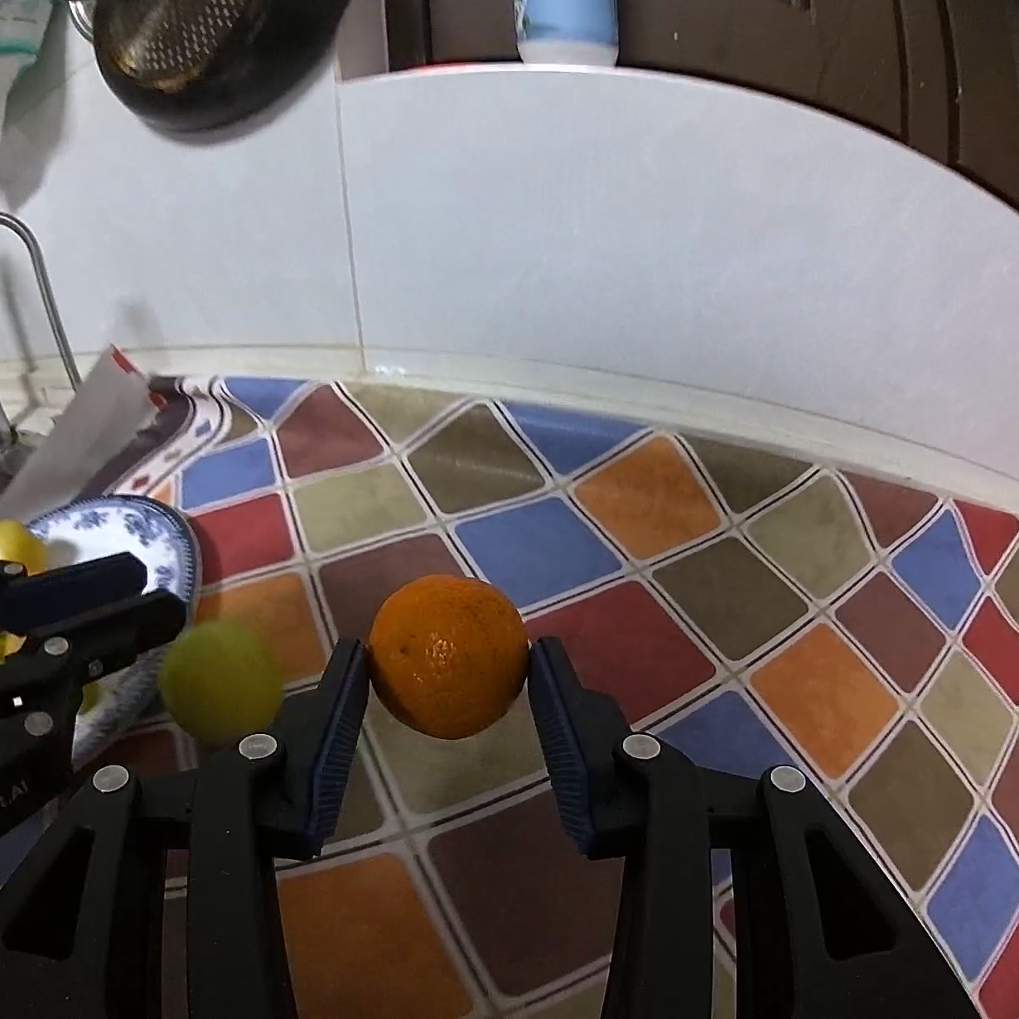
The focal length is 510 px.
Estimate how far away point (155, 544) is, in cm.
26.4
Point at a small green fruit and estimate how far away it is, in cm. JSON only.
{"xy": [222, 680], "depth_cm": 16.3}
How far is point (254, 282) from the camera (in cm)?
32.8
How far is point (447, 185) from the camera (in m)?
0.250
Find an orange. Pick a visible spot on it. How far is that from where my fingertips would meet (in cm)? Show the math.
Where the fingertips would meet: pixel (452, 653), depth: about 12.9 cm
Orange: pixel (447, 643), depth: about 10.8 cm
Forward = object depth - fingertip depth = 10.8 - 12.9 = -2.1 cm
Right of the fingertips: about -0.1 cm
Down from the fingertips: about -0.8 cm
Straight-line distance = sqrt(forward^2 + right^2 + down^2) = sqrt((-2.1)^2 + (-0.1)^2 + (-0.8)^2) = 2.2 cm
